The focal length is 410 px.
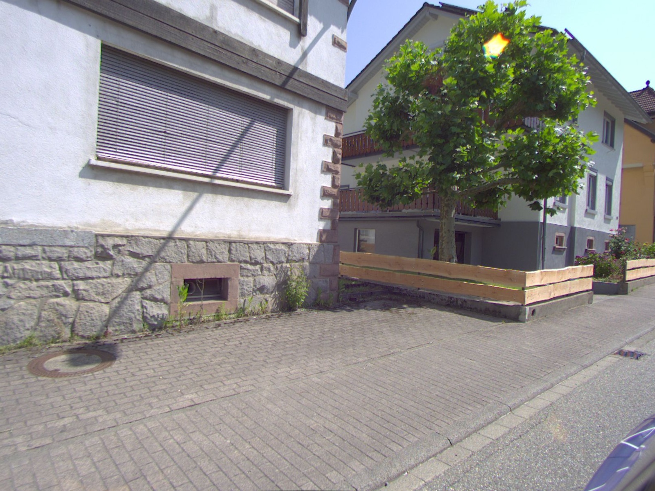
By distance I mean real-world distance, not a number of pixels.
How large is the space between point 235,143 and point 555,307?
664cm

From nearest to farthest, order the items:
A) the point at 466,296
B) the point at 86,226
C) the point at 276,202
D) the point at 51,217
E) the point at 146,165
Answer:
the point at 51,217, the point at 86,226, the point at 146,165, the point at 276,202, the point at 466,296

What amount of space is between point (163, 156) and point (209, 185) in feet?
2.34

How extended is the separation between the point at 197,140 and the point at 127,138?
38.0 inches

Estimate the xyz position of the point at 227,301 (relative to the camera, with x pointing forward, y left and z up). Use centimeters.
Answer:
(583, 146, -78)

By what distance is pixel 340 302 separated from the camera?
754 centimetres

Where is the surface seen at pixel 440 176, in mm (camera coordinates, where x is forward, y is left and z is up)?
(8961, -2450, 1440)

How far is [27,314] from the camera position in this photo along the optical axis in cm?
406

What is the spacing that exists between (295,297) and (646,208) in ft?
86.1

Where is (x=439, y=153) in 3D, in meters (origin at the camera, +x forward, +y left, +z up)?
(8.32, -2.24, 1.79)

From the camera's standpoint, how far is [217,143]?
583 cm

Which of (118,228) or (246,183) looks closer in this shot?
(118,228)

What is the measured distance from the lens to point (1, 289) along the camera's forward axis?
12.8 feet

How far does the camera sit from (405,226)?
13.0 m

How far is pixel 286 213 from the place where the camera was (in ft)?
22.1

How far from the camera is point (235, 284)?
5979 mm

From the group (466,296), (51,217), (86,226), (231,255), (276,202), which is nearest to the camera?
(51,217)

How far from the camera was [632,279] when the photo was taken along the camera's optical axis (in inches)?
488

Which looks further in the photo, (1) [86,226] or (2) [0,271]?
(1) [86,226]

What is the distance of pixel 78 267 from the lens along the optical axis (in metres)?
4.40

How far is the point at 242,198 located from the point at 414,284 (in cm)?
428

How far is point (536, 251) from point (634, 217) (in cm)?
1578

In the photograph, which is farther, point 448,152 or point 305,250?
point 448,152
